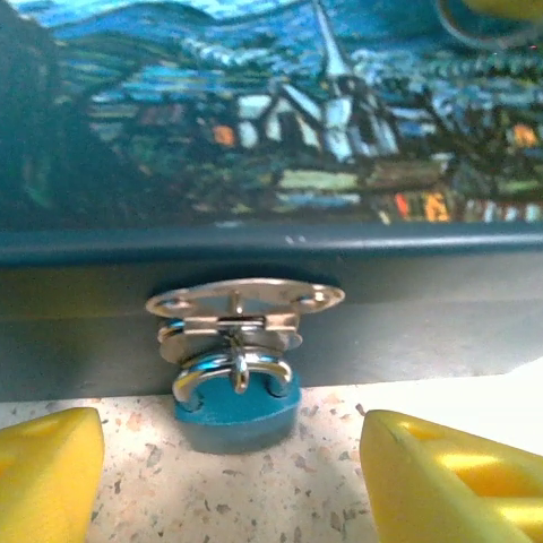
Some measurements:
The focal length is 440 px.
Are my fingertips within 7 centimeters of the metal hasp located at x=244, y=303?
Yes.
